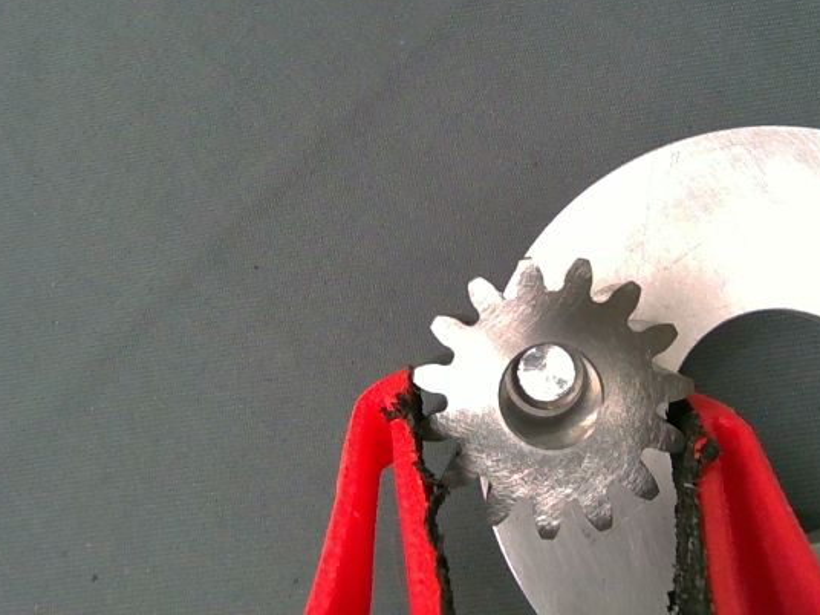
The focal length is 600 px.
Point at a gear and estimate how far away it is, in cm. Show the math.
Position in the image: (554, 389)
Endpoints: (517, 272), (602, 528)
Apparent size = √((602 - 517)² + (528 - 272)²) = 270 px
Real size ≈ 3.8 cm
Depth = focal length × real size / apparent size = 600 × 3.8 / 270 = 8.4 cm
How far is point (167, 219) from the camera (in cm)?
15.6
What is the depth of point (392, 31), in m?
0.16
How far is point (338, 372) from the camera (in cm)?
14.7
